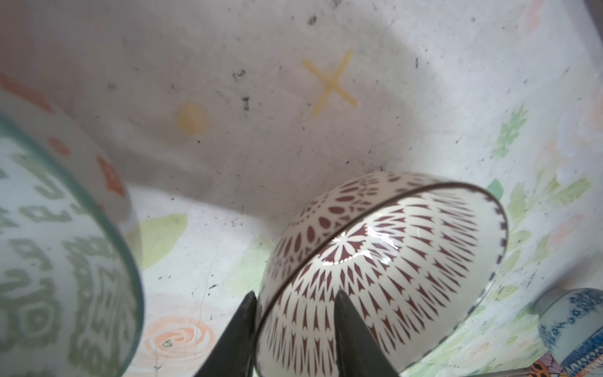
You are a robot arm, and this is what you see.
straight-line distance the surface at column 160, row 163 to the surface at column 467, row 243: 14.2 centimeters.
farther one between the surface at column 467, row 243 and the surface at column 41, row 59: The surface at column 467, row 243.
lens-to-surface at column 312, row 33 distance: 9.0 centimeters.
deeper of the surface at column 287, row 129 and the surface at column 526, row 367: The surface at column 526, row 367.
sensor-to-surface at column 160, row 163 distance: 9.5 centimeters.
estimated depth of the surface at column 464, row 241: 10.6 centimeters.
